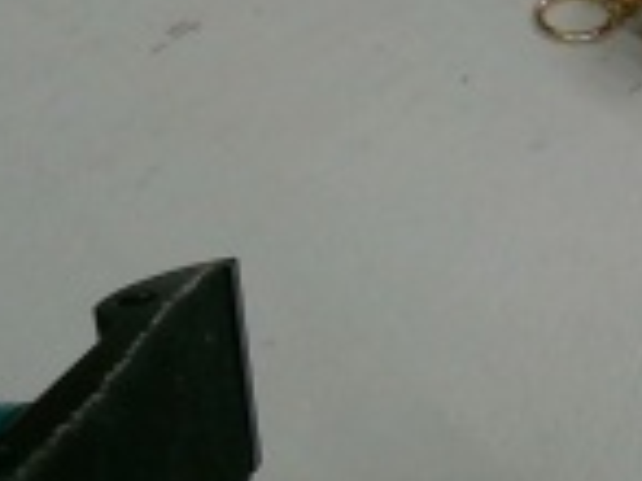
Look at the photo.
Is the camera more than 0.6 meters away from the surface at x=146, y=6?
no

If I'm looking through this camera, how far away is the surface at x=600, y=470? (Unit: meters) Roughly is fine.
roughly 0.16 meters

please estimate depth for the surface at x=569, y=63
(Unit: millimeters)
roughly 242 millimeters

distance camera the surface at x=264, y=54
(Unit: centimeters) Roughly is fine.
roughly 26 centimeters

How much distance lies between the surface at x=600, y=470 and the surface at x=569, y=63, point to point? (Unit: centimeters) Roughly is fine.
roughly 12 centimeters

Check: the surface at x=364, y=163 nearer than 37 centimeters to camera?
yes

